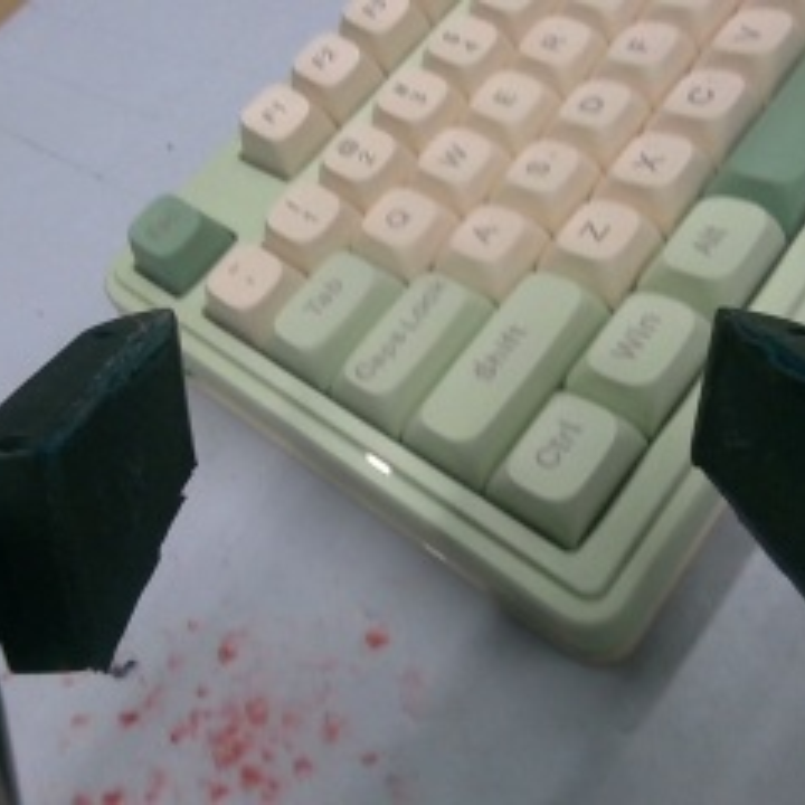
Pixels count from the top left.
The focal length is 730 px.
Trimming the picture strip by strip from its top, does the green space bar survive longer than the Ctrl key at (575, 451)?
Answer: no
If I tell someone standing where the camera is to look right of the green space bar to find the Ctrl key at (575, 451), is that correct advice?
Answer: no
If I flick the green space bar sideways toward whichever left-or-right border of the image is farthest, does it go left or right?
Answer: left
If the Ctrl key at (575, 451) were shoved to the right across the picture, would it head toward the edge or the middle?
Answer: the edge
